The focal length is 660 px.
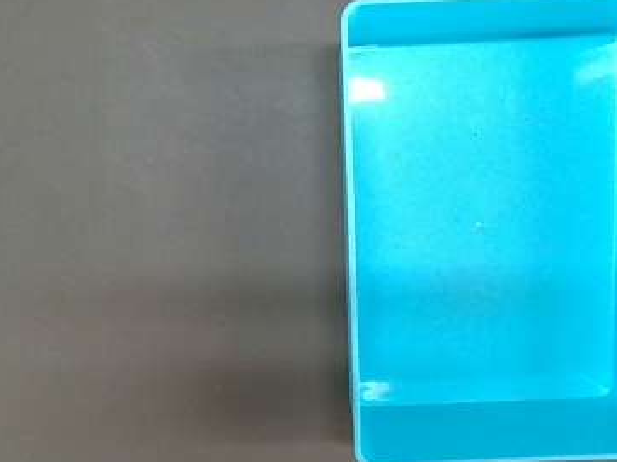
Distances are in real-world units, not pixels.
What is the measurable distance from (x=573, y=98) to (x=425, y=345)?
0.230m

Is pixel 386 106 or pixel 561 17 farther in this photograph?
pixel 386 106

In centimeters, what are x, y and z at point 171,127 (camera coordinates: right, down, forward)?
(-11.2, -8.5, 53.4)

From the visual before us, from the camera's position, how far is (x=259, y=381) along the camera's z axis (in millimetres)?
554

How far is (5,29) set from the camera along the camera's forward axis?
520mm

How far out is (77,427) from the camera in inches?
21.56

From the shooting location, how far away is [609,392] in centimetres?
56.8

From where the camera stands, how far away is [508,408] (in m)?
0.553

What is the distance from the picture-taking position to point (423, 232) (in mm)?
552

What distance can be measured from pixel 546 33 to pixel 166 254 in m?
0.345

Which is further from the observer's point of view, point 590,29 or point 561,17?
point 590,29

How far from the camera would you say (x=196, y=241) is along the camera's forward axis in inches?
21.35

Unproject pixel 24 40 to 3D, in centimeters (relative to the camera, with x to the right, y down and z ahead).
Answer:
(-23.0, -15.5, 52.2)

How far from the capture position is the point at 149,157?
535mm

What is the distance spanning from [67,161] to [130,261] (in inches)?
3.85

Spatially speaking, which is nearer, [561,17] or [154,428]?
[561,17]

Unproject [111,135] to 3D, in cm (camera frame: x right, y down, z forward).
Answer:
(-16.2, -7.8, 53.2)

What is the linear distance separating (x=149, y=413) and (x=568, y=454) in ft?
1.076

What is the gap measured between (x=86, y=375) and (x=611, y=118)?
480 mm

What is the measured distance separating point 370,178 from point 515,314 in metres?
0.166

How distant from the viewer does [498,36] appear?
0.532 metres
